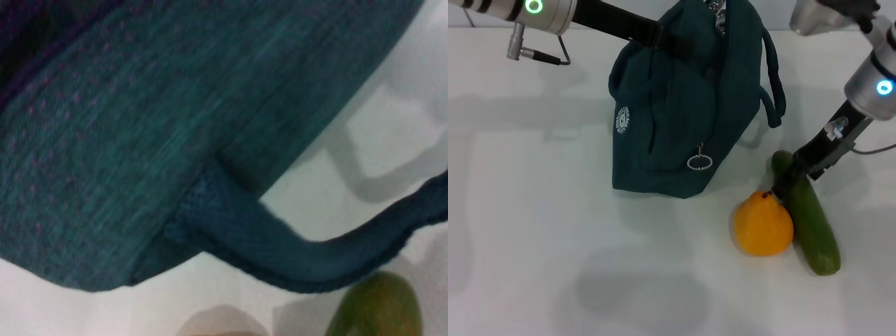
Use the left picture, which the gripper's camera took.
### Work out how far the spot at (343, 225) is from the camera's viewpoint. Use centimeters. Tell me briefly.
I'd estimate 22.4 cm.

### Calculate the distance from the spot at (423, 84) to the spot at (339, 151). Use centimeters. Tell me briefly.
roughly 5.5 cm

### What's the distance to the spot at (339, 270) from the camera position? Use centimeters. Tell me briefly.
12.2 cm.

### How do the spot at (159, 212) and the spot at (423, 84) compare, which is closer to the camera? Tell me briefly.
That's the spot at (159, 212).

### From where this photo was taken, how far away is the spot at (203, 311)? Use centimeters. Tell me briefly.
The camera is 23.8 cm from the spot at (203, 311).

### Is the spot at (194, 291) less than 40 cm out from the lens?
yep

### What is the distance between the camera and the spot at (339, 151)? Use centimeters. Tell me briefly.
The camera is 23.0 cm from the spot at (339, 151).

